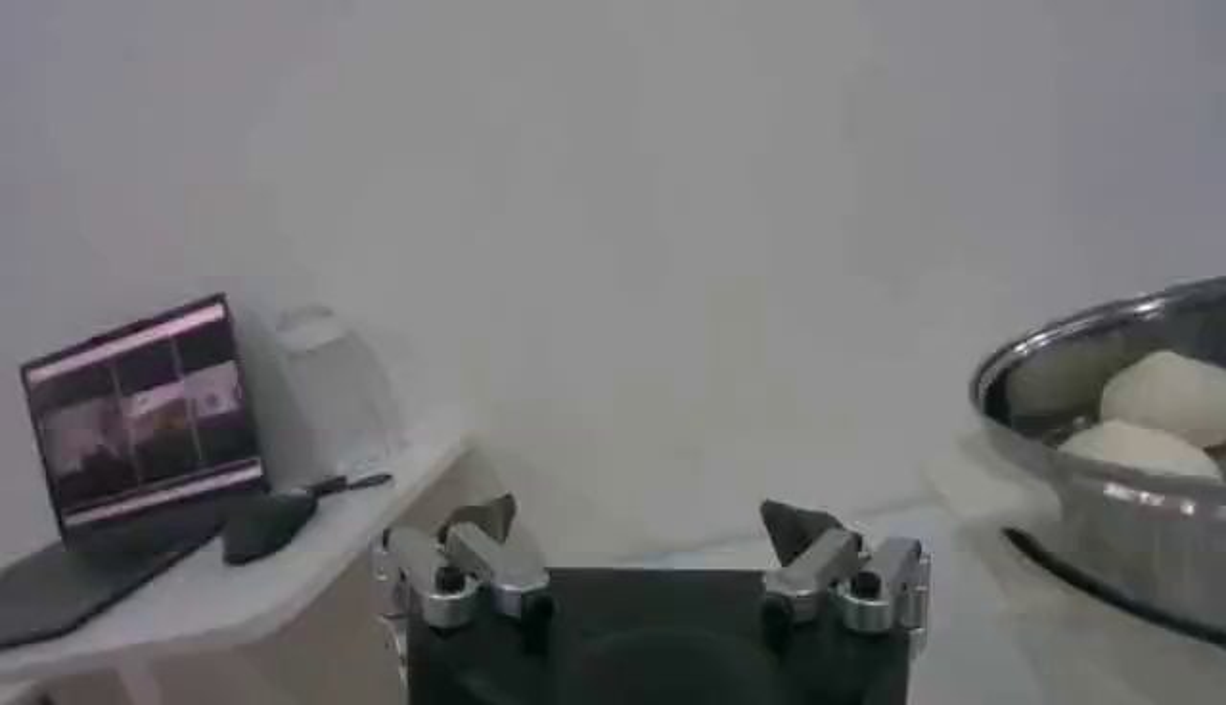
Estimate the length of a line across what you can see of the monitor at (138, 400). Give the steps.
Physical span: about 24.1 cm
Edges: (122, 329), (163, 506)
Span in the image = sqrt((163 - 122)^2 + (506 - 329)^2) = 182 px
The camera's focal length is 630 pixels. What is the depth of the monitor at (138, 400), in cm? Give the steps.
Depth = focal length * physical span / span in the image = 630 * 24.1 / 182 = 83.4 cm
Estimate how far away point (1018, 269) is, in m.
0.618
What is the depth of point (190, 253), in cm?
80.8
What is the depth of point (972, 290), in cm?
63.1
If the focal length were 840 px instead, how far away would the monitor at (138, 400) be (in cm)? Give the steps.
Depth = focal length * physical span / span in the image = 840 * 24.1 / 182 = 111.2 cm
